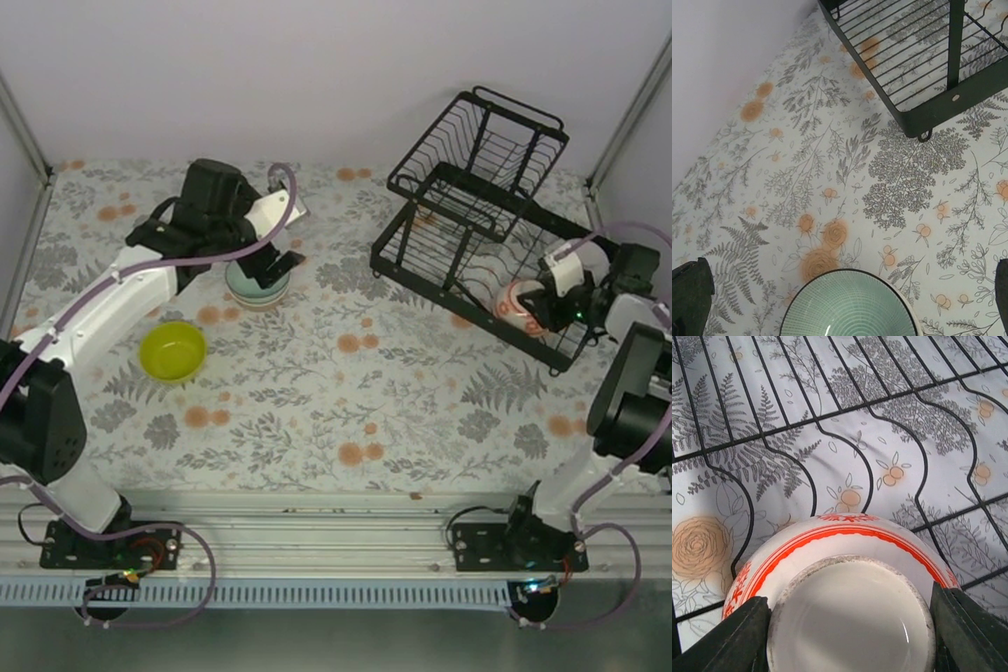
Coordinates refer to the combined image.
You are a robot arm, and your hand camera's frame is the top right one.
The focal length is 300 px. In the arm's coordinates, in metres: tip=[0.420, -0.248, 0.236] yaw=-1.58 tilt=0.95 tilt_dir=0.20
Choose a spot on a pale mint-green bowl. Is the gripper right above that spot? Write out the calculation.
Pale mint-green bowl: at (849, 308)
Spot straight below the gripper: (911, 305)
Gap right in the picture ≈ -0.058 m
Gap up in the picture ≈ 0.000 m
Picture right, in the arm's axes = (cos(yaw), sin(yaw)) = (cos(-1.58), sin(-1.58)) = (-0.009, -1.000)
Picture up, in the arm's axes = (-sin(yaw), cos(yaw)) = (1.000, -0.009)
Move = gap right · picture right + gap up · picture up = -0.058 · (-0.009, -1.000) + 0.000 · (1.000, -0.009) = (0.001, 0.058) m
Goal = tip + move = (0.420, -0.248) + (0.001, 0.058) = (0.421, -0.190) m
Length of the move = √(0.001² + 0.058²) = 0.058 m
Lined up (within 0.02 m)? 0.058 ≥ 0.02, so no
